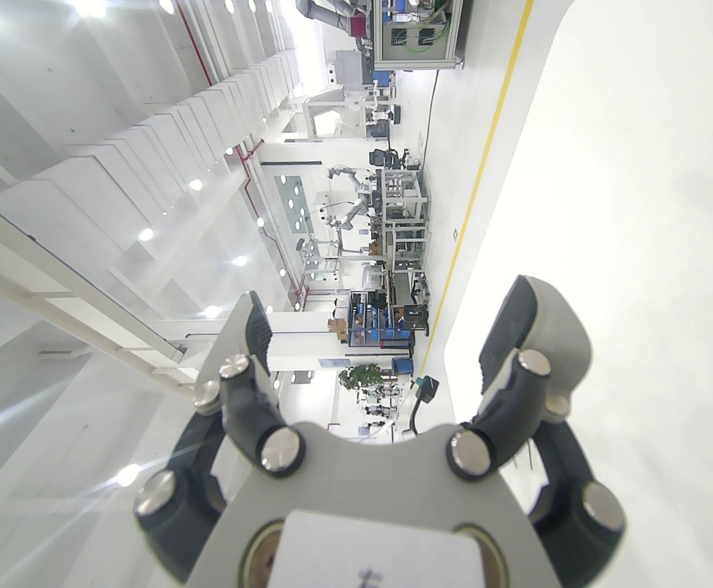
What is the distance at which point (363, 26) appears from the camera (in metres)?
2.626

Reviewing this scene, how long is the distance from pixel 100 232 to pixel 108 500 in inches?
148.88

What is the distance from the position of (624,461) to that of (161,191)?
4.573 metres

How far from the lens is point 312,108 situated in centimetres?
607.5

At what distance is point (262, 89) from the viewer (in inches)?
196.44

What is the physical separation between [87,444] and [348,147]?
23.314ft

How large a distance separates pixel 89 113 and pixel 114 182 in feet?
3.944

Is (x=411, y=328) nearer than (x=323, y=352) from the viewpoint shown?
Yes

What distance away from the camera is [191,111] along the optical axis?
3639 millimetres

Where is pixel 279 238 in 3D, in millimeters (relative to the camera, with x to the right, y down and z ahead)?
(-2737, -1030, 6865)

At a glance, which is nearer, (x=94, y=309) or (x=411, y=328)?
(x=94, y=309)

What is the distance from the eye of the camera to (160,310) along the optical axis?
415.5cm

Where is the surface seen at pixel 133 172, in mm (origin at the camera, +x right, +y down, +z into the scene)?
(-2931, -1233, 2972)

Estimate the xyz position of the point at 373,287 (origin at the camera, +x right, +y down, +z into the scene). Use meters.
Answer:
(-0.091, 0.254, 5.096)

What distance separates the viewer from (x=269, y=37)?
5.474m

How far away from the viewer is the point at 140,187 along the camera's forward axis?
306.4 cm

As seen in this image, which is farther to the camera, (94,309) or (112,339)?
(112,339)

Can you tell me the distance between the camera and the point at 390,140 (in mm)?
6407

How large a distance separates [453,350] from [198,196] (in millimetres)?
5418

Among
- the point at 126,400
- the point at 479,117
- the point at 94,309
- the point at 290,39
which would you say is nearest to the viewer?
the point at 479,117

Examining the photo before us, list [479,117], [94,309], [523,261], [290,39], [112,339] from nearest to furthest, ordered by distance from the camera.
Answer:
1. [523,261]
2. [479,117]
3. [94,309]
4. [112,339]
5. [290,39]

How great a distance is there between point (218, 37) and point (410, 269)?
214.26 inches

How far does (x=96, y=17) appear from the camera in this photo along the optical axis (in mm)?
3003
